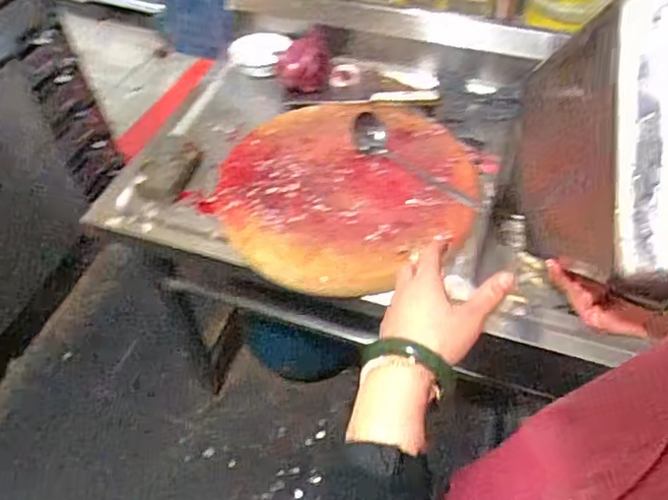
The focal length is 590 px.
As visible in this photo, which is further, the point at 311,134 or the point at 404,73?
the point at 404,73

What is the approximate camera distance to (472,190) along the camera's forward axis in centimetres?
93.9

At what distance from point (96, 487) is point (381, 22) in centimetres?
133.4

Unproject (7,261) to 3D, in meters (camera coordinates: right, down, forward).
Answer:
(-0.854, 0.030, 1.533)

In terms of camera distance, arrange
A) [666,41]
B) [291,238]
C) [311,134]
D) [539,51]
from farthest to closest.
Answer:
[539,51] > [311,134] > [291,238] > [666,41]

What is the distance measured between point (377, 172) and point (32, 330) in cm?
119.0

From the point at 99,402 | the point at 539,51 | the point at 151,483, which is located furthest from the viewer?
the point at 99,402

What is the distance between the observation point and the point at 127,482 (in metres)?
1.460

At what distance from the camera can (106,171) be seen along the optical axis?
1.885 m

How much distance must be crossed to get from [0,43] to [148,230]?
2.739 feet

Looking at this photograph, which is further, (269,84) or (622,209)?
(269,84)

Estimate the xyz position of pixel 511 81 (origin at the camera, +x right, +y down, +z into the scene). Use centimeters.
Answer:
(33.3, -31.6, 109.6)

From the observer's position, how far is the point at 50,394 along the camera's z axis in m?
1.613

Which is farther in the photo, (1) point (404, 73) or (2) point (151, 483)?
(2) point (151, 483)

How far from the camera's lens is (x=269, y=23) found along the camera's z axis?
3.933 feet

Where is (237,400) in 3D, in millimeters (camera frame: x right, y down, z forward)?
(-253, 396, 1545)

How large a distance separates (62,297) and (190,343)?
0.469 meters

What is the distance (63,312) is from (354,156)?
112.2 cm

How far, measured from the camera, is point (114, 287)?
5.796 feet

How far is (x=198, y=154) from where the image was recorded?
1020 mm

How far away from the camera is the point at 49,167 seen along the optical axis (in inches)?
65.02

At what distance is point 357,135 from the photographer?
1010mm

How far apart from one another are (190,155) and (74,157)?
0.903m
